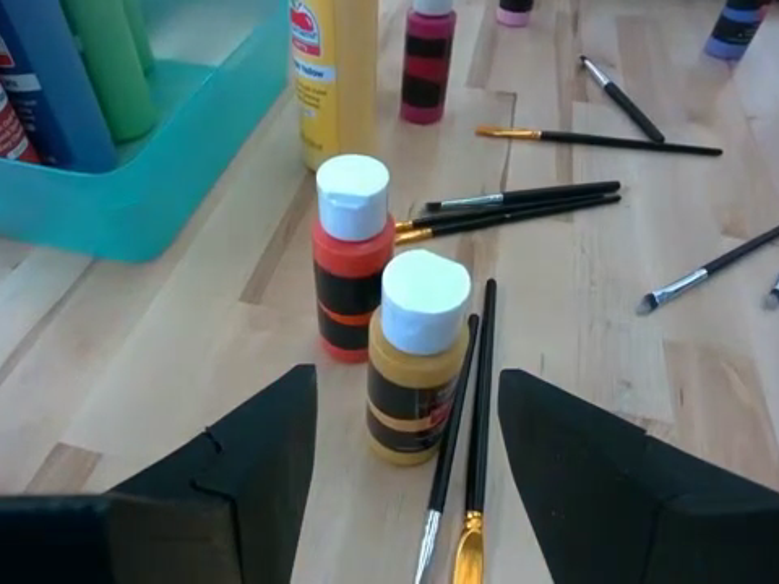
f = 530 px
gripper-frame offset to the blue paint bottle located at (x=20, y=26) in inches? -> Left by 7.5 inches, up by 3.8 inches and forward by 8.2 inches
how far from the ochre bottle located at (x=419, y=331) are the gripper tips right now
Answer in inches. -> Approximately 2.1 inches
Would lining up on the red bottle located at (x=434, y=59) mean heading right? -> Yes
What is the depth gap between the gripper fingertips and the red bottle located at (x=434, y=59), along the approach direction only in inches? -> Approximately 12.1 inches
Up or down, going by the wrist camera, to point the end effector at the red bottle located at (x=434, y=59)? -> Up
